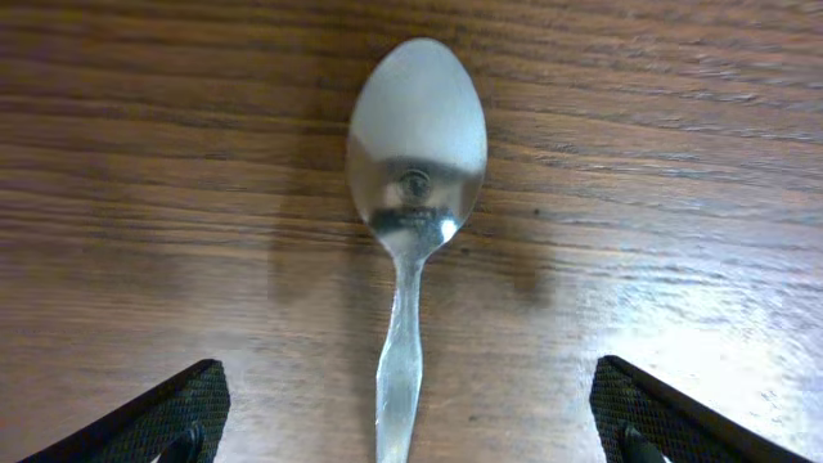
### how far in front of the tool tip is the spoon, along the approach
[m]
The spoon: 0.012 meters.

### How do I reposition the tool tip sideways and up or down so it's aimed at the spoon (m)?
Just 0.001 meters right and 0.048 meters up.

